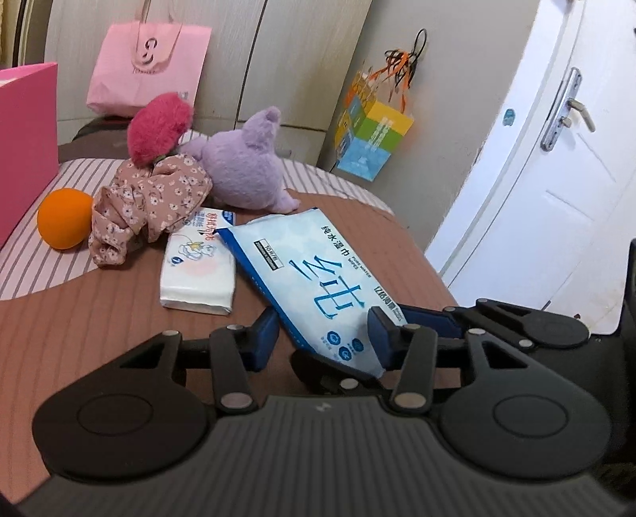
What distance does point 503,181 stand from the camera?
53.8 cm

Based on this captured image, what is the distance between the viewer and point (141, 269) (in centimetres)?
16.3

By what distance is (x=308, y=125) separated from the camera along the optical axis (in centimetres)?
102.3

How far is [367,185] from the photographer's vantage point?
82.3 cm

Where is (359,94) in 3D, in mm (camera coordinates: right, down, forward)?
(99, -387, 691)

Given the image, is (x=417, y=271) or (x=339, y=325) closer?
(x=339, y=325)

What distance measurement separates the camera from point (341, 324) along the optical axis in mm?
155

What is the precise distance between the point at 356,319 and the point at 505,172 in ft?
1.807

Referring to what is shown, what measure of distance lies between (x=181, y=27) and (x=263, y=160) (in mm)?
726

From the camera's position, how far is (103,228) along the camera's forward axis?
136mm

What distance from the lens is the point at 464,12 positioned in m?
0.462

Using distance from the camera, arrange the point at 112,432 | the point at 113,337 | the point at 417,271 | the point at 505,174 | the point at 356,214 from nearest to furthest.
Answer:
the point at 112,432, the point at 113,337, the point at 417,271, the point at 356,214, the point at 505,174

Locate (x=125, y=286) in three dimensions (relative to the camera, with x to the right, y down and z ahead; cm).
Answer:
(-11.7, 2.5, 14.9)

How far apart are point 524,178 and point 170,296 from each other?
2.278 ft

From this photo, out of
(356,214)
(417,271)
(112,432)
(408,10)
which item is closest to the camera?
(112,432)

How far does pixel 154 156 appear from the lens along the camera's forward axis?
6.94 inches

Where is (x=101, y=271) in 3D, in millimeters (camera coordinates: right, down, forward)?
(-138, 16, 150)

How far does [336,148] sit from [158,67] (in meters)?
0.540

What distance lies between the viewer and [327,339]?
0.146 meters

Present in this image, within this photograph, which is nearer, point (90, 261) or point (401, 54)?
point (90, 261)

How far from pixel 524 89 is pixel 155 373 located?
636 mm

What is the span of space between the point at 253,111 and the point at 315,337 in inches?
36.66
